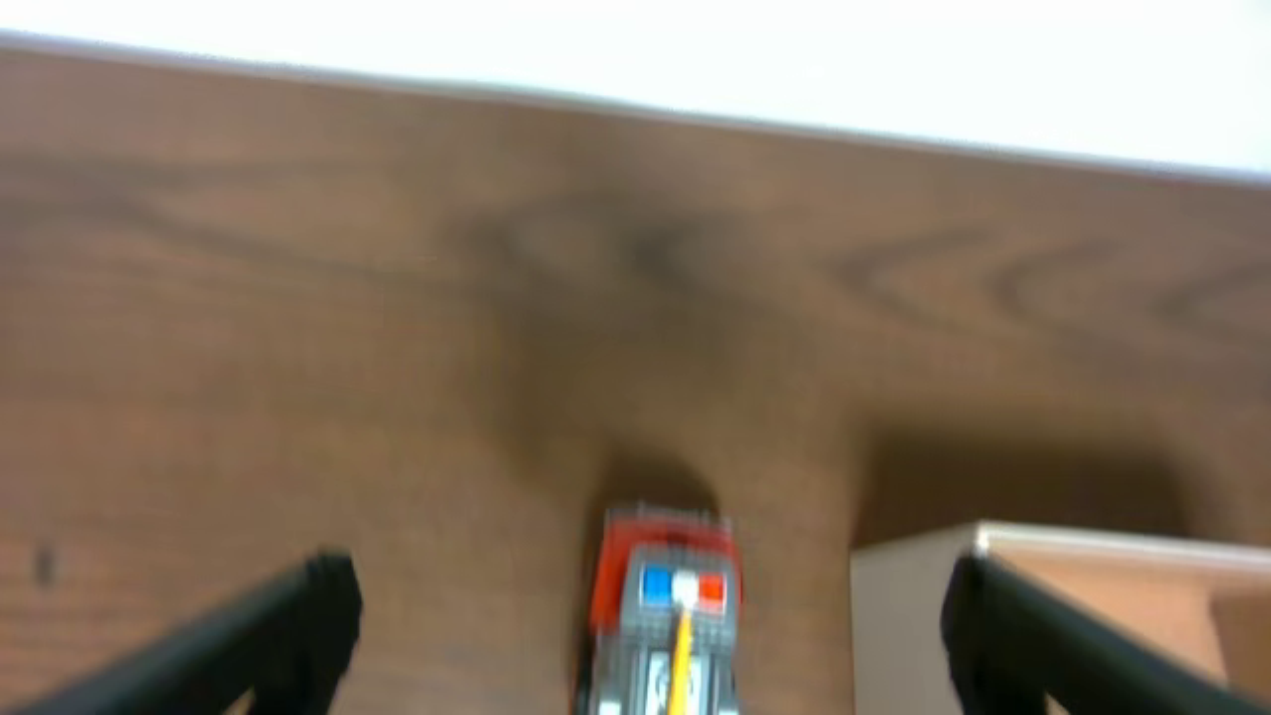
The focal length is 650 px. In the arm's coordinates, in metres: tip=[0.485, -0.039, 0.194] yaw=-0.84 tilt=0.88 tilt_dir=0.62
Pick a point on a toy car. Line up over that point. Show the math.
Toy car: at (656, 664)
Going straight down, the gripper lands at: (574, 625)
Gap right in the picture ≈ 0.025 m
Gap up in the picture ≈ -0.013 m
Picture right, in the arm's axes = (cos(yaw), sin(yaw)) = (cos(-0.84), sin(-0.84)) = (0.667, -0.745)
Picture up, in the arm's axes = (-sin(yaw), cos(yaw)) = (0.745, 0.667)
Move = gap right * picture right + gap up * picture up = 0.025 * (0.667, -0.745) + (-0.013) * (0.745, 0.667) = (0.007, -0.027) m
Target = tip + move = (0.485, -0.039) + (0.007, -0.027) = (0.492, -0.066) m
Length of the move = sqrt(0.007^2 + (-0.027)^2) = 0.028 m
Lined up to begin with (within 0.02 m)? 0.028 >= 0.02, so no
